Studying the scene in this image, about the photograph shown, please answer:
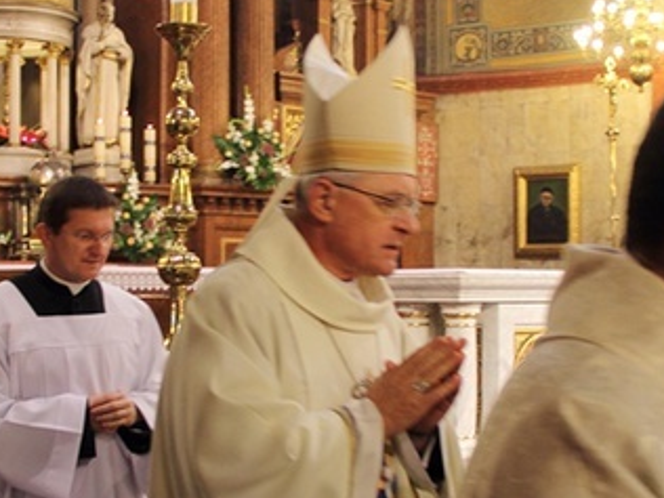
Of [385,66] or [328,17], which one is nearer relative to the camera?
[385,66]

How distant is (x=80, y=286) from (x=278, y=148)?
9365 millimetres

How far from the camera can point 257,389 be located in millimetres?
2739

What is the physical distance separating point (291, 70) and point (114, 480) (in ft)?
36.0

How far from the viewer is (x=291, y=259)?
300cm

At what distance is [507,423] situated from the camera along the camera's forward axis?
1.58m

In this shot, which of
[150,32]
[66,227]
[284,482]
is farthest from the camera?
[150,32]

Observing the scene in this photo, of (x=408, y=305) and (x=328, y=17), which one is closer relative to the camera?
(x=408, y=305)

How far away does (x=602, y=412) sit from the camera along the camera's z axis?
1495 mm

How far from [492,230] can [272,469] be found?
12.9m

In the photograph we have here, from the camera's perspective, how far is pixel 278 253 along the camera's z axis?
9.83 feet

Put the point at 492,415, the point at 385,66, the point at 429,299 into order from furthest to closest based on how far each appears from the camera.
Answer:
the point at 429,299
the point at 385,66
the point at 492,415

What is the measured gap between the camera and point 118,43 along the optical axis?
43.3ft

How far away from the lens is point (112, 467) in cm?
411

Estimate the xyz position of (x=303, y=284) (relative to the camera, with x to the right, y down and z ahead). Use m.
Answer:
(-0.06, 0.08, 2.96)

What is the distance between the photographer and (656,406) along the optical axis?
151 centimetres

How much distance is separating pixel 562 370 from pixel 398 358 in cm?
163

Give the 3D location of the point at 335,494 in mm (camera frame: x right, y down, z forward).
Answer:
(6, 501, 2629)

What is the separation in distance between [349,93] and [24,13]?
10.2 meters

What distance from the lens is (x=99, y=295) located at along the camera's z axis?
4.40 m

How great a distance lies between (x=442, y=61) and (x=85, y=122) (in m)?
4.62

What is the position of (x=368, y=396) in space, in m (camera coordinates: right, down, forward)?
(0.08, 0.31, 2.74)

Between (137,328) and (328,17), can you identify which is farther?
(328,17)
